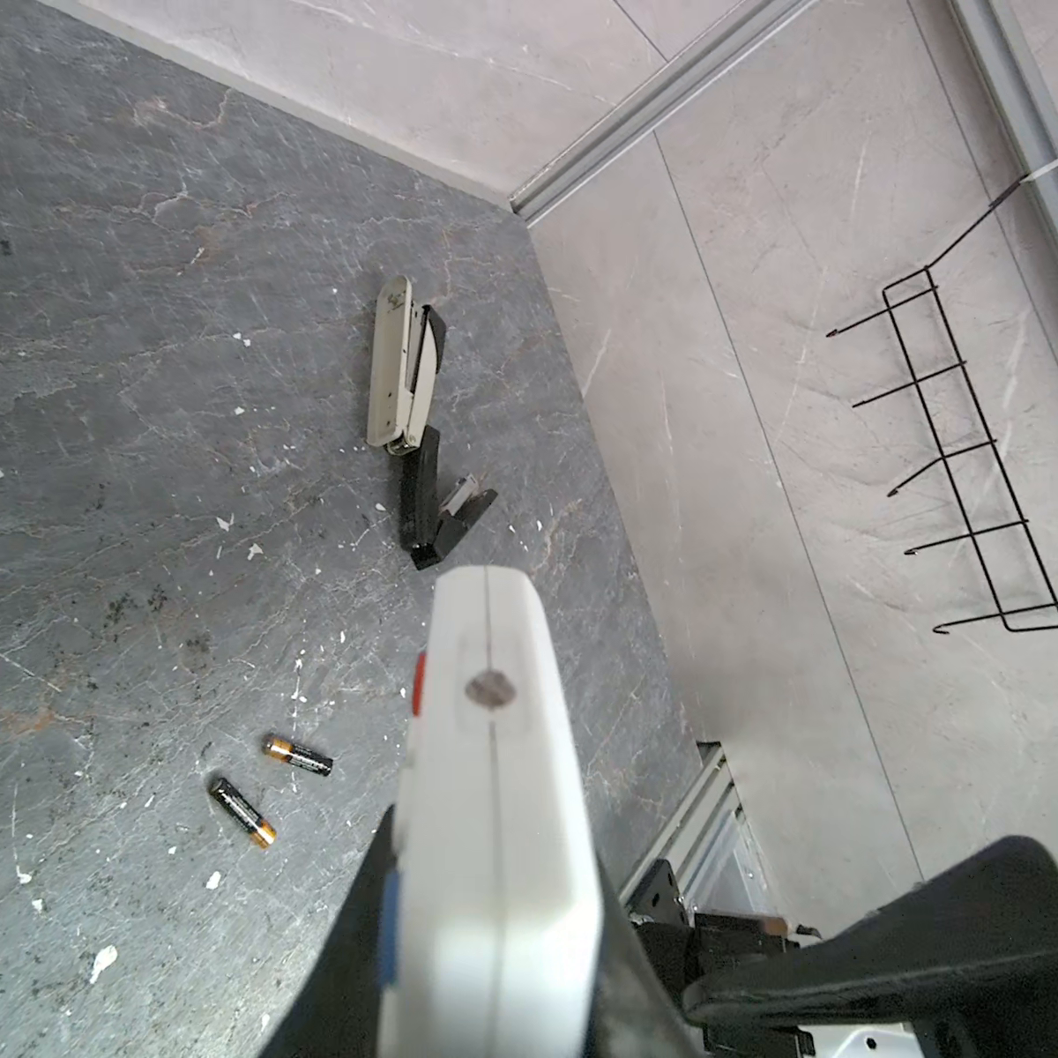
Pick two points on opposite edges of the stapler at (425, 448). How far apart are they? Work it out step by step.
Physical span: about 22.0 cm
Opposite edges: (379, 294), (455, 545)
Span in the image = sqrt((455 - 379)^2 + (545 - 294)^2) = 262 px
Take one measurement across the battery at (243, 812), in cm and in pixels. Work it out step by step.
Physical span: about 4.6 cm
Opposite edges: (213, 780), (271, 843)
Span in the image = sqrt((271 - 213)^2 + (843 - 780)^2) = 86 px
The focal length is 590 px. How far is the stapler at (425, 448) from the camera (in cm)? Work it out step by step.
Depth = focal length * physical span / span in the image = 590 * 22.0 / 262 = 49.5 cm
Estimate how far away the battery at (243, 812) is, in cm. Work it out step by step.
Depth = focal length * physical span / span in the image = 590 * 4.6 / 86 = 31.6 cm
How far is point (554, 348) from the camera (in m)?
0.757
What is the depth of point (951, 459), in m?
0.595
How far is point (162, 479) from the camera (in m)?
0.347
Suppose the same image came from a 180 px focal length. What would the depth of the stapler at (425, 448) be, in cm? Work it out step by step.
Depth = focal length * physical span / span in the image = 180 * 22.0 / 262 = 15.1 cm
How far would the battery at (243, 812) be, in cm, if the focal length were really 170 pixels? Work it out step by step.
Depth = focal length * physical span / span in the image = 170 * 4.6 / 86 = 9.1 cm
